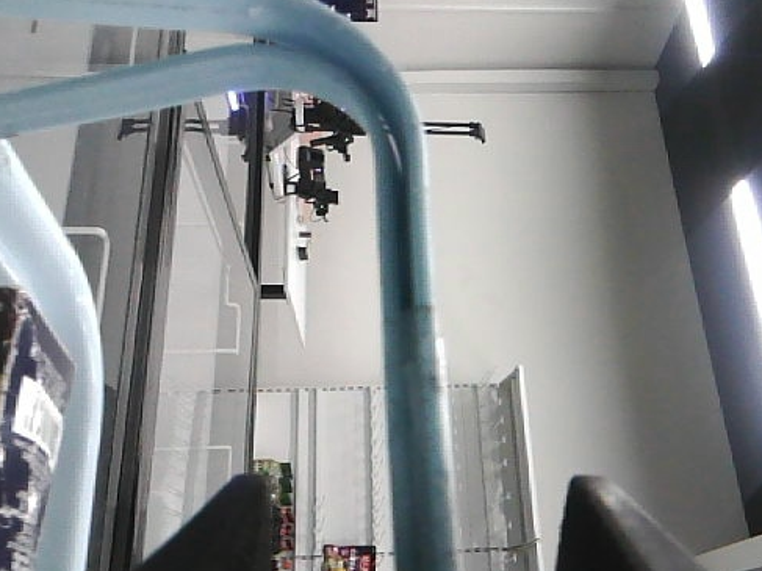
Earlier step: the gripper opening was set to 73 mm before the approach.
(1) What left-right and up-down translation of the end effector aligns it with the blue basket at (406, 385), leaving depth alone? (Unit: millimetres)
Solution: 3 left / 24 up
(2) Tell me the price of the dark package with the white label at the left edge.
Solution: I can't tell its price from the photo.
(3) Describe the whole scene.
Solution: The view is turned sideways and shows a bright indoor space with pale walls, a shelf unit holding a few colorful packages, and tall glass panels. Curved light blue tubing crosses the foreground, and a dark package with a white label sits at the left edge. Some dark mechanical equipment is visible in the background.
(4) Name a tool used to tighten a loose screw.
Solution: A screwdriver.
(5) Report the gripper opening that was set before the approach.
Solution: The gripper opening was set to 73 mm.
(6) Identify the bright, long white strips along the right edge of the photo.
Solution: They look like lights mounted on a dark surface.
